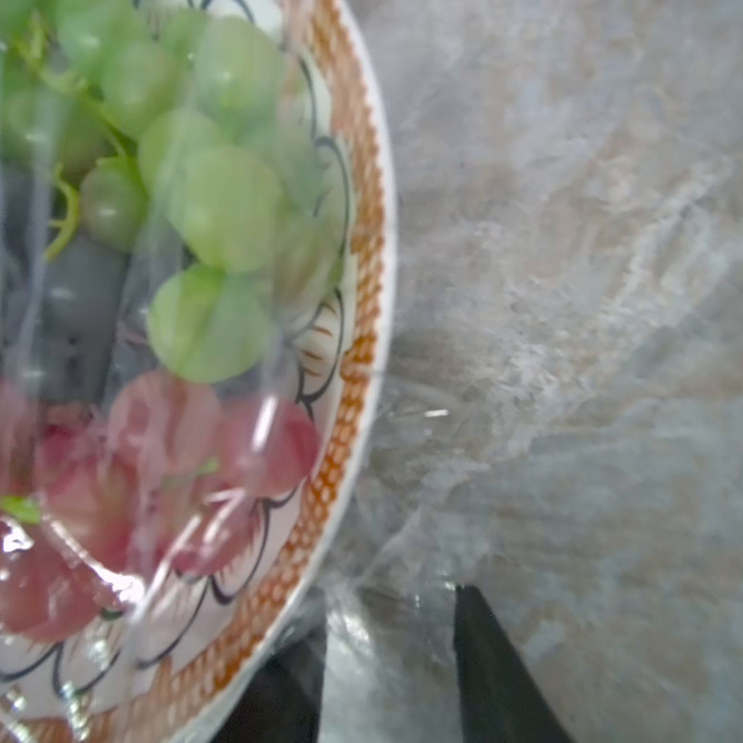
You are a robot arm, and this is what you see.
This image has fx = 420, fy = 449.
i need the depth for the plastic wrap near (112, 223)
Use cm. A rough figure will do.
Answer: Around 9cm
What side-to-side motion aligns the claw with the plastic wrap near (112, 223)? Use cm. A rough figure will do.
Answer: Left 7cm
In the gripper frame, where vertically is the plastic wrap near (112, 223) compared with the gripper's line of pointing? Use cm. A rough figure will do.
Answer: Up 7cm
